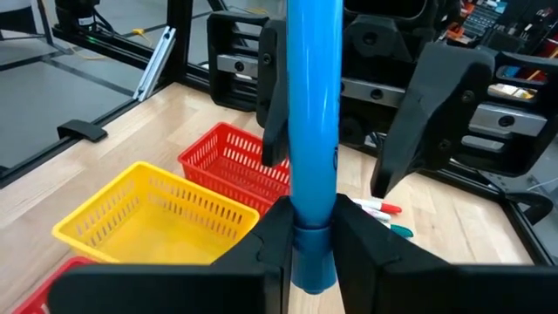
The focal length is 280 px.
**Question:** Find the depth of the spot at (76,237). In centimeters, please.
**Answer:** 25.2cm from the camera.

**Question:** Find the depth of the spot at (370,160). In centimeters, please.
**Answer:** 56.7cm from the camera.

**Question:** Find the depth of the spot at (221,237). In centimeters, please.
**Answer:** 33.1cm from the camera.

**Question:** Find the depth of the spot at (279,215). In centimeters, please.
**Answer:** 8.5cm from the camera.

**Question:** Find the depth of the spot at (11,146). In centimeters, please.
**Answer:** 134.0cm from the camera.

